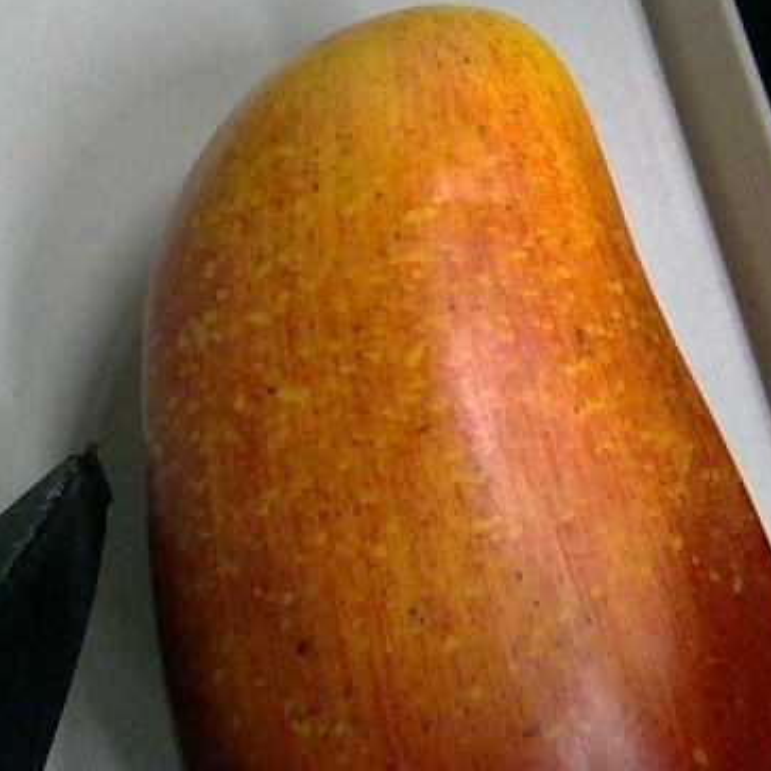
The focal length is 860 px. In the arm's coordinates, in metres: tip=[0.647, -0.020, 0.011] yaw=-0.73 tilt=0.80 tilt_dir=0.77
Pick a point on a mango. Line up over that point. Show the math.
Mango: pixel (459, 434)
Spot straight below the gripper: (448, 473)
Offset right in the image ~ -0.003 m
Offset up in the image ~ 0.001 m
Image right, in the arm's axes = (cos(yaw), sin(yaw)) = (cos(-0.73), sin(-0.73)) = (0.745, -0.667)
Image up, in the arm's axes = (-sin(yaw), cos(yaw)) = (0.667, 0.745)
Move = offset right * image right + offset up * image up = -0.003 * (0.745, -0.667) + 0.001 * (0.667, 0.745) = (-0.002, 0.003) m
New position = tip + move = (0.647, -0.020) + (-0.002, 0.003) = (0.645, -0.017) m
Distance to move = sqrt((-0.002)**2 + 0.003**2) = 0.004 m
Lined up to begin with (within 0.02 m)? 0.004 < 0.02, so yes
